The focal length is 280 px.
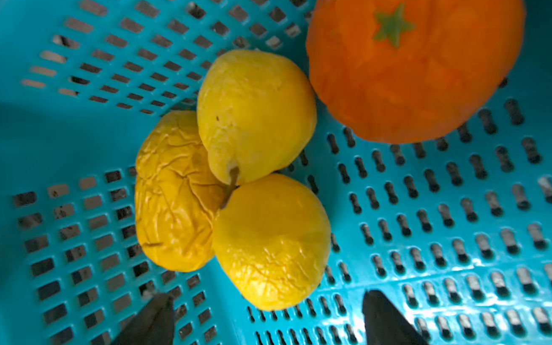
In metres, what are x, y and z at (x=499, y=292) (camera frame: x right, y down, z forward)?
(0.094, 0.046, 0.126)

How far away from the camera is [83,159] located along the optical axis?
157 millimetres

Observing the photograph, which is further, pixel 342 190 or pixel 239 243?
pixel 342 190

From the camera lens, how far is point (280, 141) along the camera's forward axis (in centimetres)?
11.4

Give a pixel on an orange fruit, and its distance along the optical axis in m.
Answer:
(416, 24), 0.074 m

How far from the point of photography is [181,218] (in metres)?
0.141

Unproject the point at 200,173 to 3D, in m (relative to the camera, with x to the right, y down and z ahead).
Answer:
(-0.038, 0.000, 0.143)

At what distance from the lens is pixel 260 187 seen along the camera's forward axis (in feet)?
0.415

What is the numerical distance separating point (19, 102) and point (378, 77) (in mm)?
153

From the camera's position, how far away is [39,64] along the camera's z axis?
0.108 metres

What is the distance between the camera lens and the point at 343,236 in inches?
5.99

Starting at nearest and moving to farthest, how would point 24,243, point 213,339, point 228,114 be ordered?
point 228,114
point 24,243
point 213,339

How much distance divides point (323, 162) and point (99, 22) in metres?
0.113

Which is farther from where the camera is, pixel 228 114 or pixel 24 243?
pixel 24 243

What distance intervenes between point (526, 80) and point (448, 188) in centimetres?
4.8

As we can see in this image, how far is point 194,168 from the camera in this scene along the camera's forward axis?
0.462 ft

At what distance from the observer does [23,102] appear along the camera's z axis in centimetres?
12.5

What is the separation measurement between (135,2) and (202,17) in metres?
0.025
